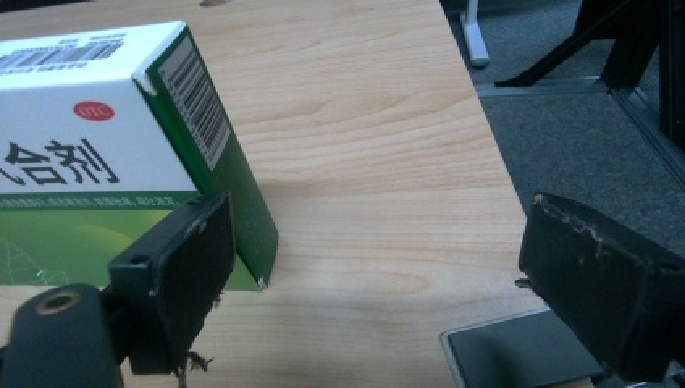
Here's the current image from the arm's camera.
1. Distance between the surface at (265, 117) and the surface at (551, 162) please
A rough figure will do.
That's roughly 104 centimeters.
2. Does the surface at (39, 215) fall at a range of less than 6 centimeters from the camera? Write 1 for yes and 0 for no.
0
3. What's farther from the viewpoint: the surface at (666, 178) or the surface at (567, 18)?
The surface at (567, 18) is further.
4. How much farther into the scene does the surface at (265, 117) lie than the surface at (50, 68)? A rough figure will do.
That's about 14 centimeters.
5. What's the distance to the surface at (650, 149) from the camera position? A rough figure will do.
The surface at (650, 149) sits about 101 centimeters away.
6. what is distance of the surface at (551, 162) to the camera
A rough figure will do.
103 centimeters.
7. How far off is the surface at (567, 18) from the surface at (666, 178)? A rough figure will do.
Somewhere around 101 centimeters.
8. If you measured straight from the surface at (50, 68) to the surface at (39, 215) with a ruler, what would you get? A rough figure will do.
About 6 centimeters, straight-line.
